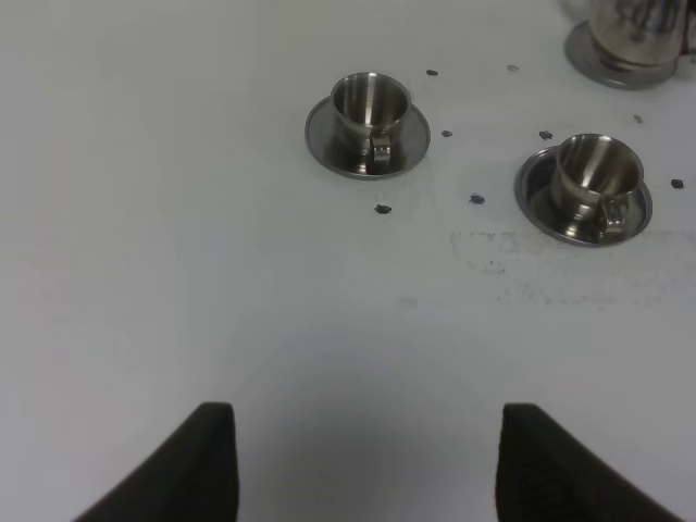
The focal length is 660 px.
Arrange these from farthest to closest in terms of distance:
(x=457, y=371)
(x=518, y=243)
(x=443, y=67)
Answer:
(x=443, y=67) > (x=518, y=243) > (x=457, y=371)

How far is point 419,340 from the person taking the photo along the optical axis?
0.422 meters

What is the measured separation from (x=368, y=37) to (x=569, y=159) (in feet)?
0.760

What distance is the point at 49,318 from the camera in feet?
1.362

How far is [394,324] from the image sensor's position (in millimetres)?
428

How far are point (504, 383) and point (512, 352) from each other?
2.3 centimetres

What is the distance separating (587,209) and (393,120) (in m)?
0.158

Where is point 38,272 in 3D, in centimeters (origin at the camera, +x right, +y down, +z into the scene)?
(-20.6, 0.5, 43.5)

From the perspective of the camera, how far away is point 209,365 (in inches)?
15.81

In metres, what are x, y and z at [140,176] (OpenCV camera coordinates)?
(-0.158, -0.065, 0.490)

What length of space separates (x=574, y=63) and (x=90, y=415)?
0.491 metres

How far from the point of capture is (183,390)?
0.391m

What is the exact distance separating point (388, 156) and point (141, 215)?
186mm

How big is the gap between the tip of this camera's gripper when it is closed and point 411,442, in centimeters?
26.9

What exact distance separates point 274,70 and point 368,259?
0.706ft

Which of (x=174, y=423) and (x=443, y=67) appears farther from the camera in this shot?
(x=443, y=67)

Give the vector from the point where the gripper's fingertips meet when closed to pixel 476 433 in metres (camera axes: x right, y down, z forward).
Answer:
(0.068, 0.068, 0.263)

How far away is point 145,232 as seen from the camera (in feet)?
1.509

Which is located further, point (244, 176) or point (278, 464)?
point (244, 176)

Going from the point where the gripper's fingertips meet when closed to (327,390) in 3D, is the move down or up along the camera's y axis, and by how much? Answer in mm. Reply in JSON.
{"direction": "down", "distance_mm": 46}

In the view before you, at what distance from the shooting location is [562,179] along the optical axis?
466 millimetres

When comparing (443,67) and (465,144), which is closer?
(465,144)

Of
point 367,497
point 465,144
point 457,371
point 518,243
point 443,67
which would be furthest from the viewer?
point 443,67

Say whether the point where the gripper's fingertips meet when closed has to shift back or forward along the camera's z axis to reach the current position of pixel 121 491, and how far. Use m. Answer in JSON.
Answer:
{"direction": "back", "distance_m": 0.035}

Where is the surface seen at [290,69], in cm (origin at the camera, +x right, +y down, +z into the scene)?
(-5.5, -17.0, 57.5)

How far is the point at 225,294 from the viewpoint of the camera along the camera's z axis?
433 mm

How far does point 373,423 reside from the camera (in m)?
0.386
